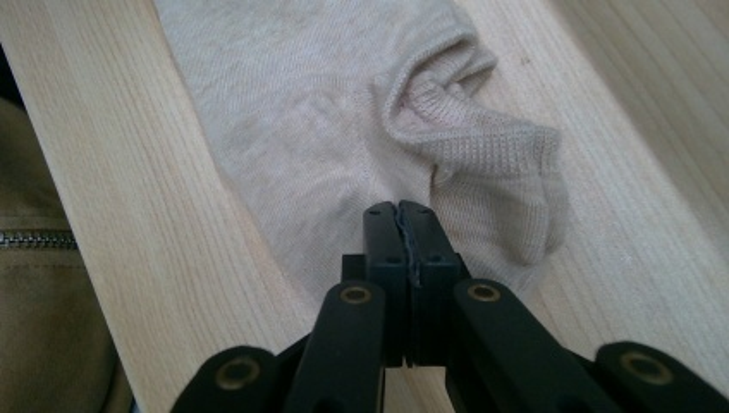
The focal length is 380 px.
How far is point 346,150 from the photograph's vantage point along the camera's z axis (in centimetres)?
11.9

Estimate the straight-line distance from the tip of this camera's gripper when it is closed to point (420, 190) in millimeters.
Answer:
20

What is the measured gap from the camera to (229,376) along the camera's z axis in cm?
5.3

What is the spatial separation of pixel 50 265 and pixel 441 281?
0.167 meters

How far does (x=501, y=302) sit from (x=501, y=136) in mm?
48

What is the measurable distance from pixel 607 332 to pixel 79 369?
0.648 feet

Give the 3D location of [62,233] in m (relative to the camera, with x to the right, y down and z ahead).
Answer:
(-0.130, 0.012, 0.160)

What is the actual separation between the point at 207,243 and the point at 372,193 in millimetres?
57

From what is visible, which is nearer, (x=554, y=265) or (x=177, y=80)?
(x=554, y=265)

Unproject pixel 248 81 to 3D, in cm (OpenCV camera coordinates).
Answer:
(-3.9, -4.2, 12.6)

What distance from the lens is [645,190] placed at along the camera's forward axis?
0.351 feet

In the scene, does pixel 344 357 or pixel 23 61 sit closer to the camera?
pixel 344 357

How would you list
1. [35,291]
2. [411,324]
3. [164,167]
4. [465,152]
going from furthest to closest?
[35,291]
[164,167]
[465,152]
[411,324]

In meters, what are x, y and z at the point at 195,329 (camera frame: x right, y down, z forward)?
(-0.054, 0.040, 0.120)

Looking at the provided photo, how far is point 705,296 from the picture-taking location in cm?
10.2

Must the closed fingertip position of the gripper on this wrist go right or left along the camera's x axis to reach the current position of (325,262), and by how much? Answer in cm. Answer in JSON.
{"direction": "left", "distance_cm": 2.1}

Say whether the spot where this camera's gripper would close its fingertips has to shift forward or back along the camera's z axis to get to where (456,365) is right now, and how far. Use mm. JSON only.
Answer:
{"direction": "back", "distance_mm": 45}

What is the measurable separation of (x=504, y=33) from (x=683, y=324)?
98 millimetres

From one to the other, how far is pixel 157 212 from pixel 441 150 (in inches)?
3.76

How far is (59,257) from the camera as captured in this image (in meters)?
0.156

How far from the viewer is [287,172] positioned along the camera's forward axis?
0.121 m

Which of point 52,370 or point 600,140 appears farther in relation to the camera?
point 52,370

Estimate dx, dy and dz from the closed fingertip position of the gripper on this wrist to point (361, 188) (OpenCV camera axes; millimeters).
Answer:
(-9, -12, 4)

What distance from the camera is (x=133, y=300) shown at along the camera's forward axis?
0.124 m

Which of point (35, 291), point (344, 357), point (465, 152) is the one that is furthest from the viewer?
point (35, 291)

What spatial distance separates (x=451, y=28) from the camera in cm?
11.1

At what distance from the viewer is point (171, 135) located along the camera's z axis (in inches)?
5.04
